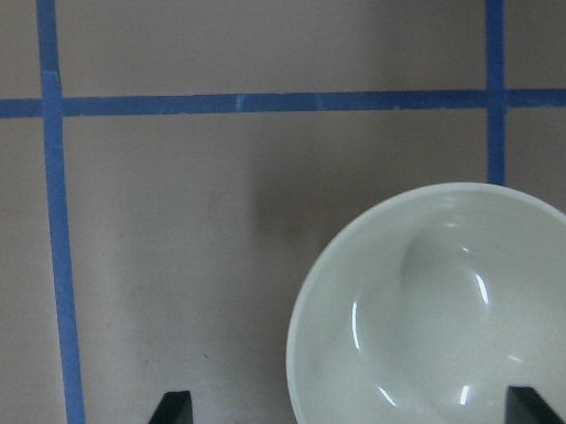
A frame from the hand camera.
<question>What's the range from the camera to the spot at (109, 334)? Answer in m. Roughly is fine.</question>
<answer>0.27 m</answer>
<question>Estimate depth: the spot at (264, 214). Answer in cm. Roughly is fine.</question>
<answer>26 cm</answer>
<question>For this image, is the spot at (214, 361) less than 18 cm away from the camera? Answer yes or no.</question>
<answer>no</answer>
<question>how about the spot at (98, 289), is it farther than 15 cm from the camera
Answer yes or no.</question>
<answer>yes</answer>
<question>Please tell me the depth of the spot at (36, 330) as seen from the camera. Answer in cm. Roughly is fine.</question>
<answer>27 cm</answer>
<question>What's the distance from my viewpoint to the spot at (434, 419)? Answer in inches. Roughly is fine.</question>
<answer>11 in</answer>
